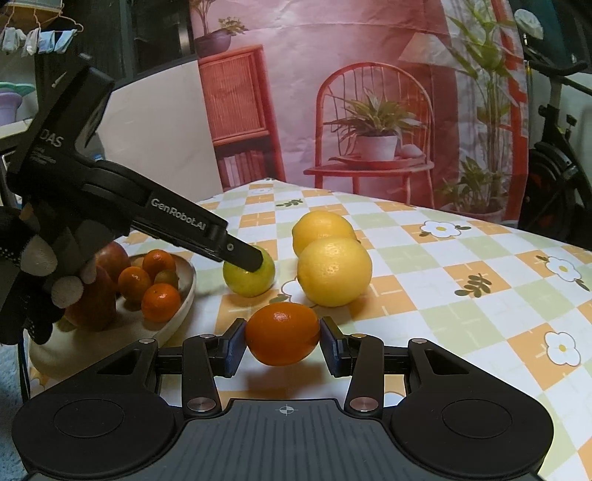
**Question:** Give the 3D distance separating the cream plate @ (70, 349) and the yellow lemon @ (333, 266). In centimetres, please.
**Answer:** I'd say 25.3 centimetres.

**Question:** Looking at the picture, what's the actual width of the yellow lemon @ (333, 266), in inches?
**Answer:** Looks like 2.3 inches.

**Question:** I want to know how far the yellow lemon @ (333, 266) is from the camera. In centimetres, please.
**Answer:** Maybe 19.6 centimetres.

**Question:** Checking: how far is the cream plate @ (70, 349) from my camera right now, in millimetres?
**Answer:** 195 millimetres from the camera.

